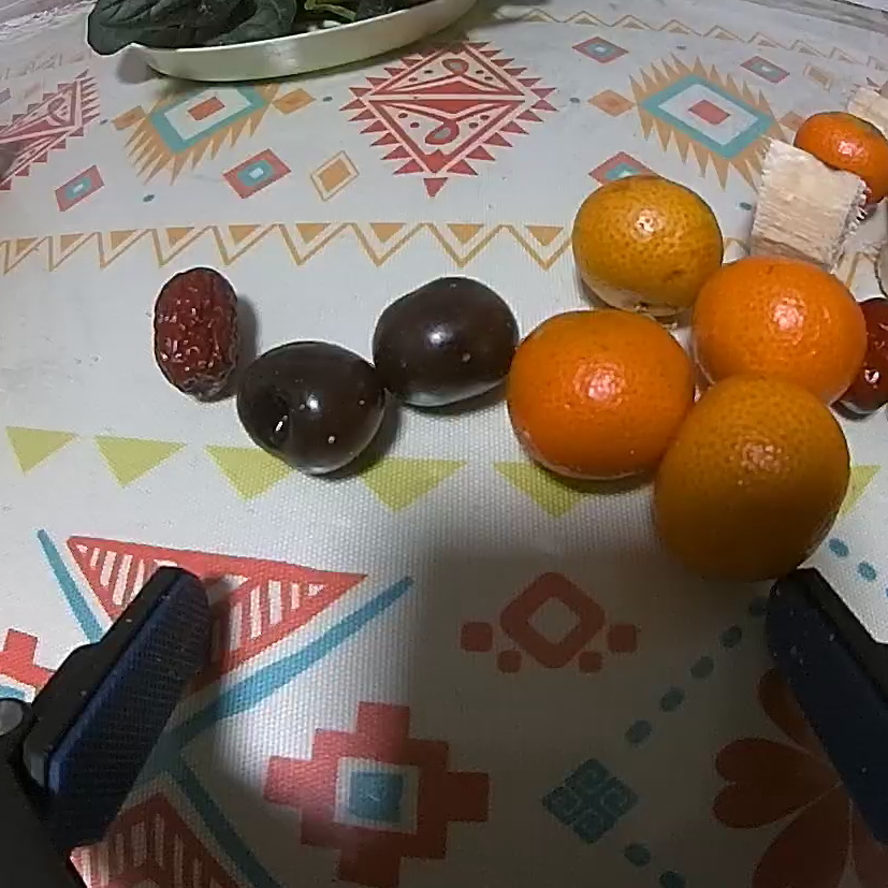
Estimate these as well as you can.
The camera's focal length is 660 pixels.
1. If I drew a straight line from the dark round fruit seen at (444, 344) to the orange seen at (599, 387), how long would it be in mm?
32
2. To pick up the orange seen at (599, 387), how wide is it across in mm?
32
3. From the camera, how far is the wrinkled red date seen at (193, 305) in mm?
135
